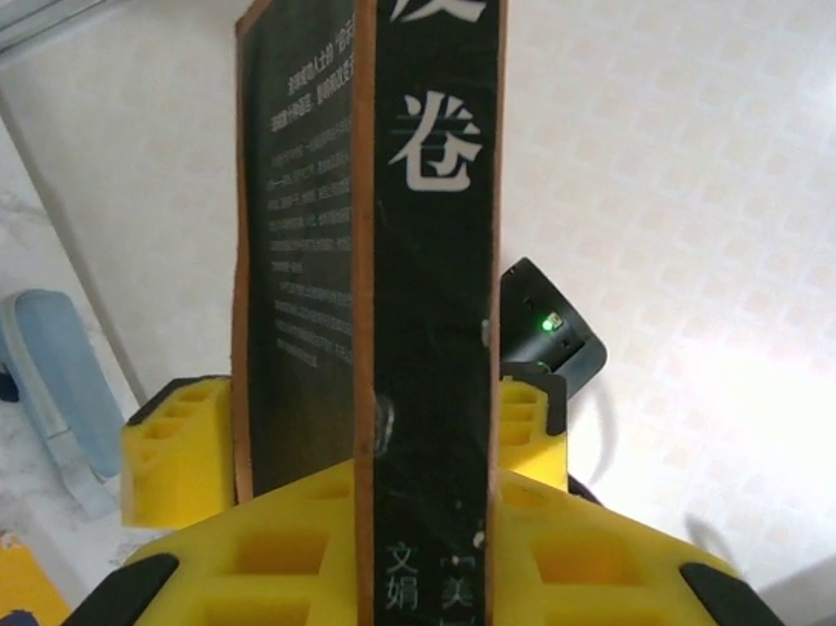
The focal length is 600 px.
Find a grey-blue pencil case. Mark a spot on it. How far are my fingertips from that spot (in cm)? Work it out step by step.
Where the fingertips would meet: pixel (428, 496), depth ≈ 9.5 cm
Grey-blue pencil case: pixel (37, 335), depth ≈ 49.4 cm
Forward = object depth − fingertip depth = 49.4 − 9.5 = 39.9 cm
Right of the fingertips ≈ -32.1 cm
Down from the fingertips ≈ -0.8 cm
Straight-line distance = √(forward² + right² + down²) = √(39.9² + (-32.1)² + (-0.8)²) = 51.2 cm
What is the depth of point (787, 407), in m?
0.683
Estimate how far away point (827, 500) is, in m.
0.698
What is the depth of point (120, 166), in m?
0.679
